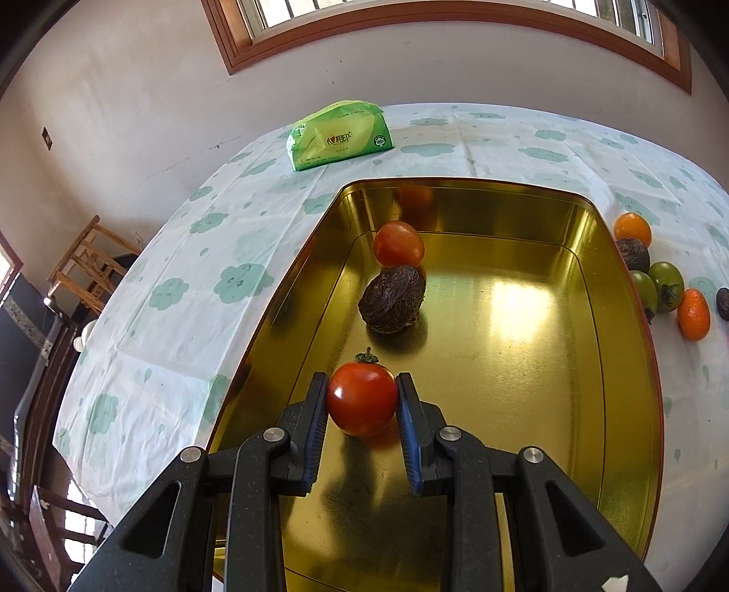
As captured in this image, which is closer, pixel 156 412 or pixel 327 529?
pixel 327 529

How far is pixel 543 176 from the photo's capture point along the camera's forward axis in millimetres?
233

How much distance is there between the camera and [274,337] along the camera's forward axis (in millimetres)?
132

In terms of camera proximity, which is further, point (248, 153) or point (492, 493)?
point (248, 153)

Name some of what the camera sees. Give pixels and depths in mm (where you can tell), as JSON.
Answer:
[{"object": "wooden chair", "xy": [85, 264]}, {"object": "dark wrinkled passion fruit", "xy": [392, 299], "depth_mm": 144}, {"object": "red tomato", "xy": [362, 398], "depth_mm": 105}, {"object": "kumquat", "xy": [693, 315]}, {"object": "gold metal tray", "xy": [524, 364], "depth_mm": 132}, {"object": "orange-red tomato", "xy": [398, 243], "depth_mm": 172}]

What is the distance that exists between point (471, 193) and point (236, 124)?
976mm

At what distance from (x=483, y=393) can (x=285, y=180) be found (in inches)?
13.24

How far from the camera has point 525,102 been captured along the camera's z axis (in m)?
0.512

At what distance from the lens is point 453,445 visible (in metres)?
0.073

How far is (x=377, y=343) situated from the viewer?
16.1 centimetres

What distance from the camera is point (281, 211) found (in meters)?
0.280

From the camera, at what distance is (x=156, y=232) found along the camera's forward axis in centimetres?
135.2

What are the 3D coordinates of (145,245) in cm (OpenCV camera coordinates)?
(-150.4, -44.6, 147.4)

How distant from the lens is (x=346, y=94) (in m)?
0.639

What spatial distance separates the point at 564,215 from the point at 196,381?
0.935 feet

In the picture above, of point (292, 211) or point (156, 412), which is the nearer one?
point (156, 412)

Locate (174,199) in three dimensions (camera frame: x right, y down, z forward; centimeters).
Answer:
(-94.5, -55.3, 110.1)

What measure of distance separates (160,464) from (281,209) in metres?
0.268
